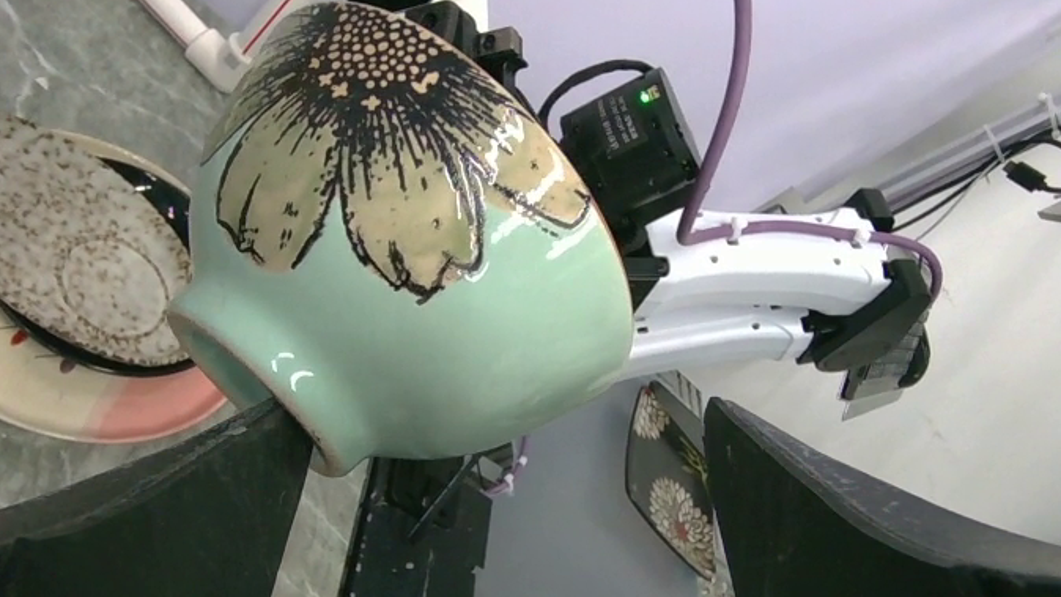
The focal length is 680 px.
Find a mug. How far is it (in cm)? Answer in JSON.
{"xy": [403, 298], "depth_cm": 12.7}
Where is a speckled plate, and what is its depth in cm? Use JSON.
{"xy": [60, 240], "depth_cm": 38.9}
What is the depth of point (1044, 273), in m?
1.09
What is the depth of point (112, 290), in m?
0.41
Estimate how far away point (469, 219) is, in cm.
12.6
